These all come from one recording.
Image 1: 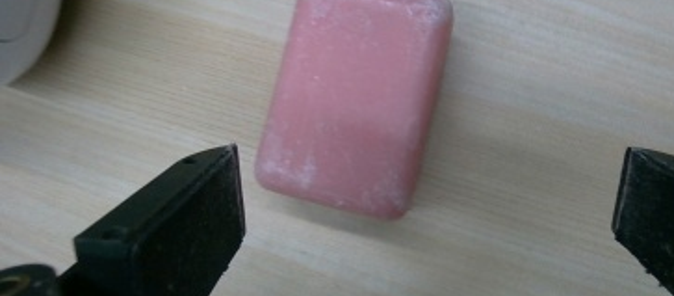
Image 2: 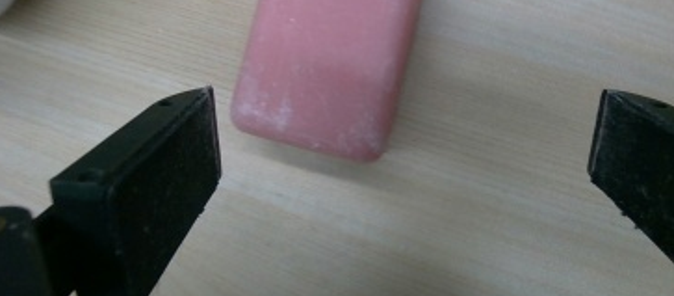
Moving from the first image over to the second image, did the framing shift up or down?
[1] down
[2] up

1

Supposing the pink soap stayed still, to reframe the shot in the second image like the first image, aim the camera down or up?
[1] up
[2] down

1

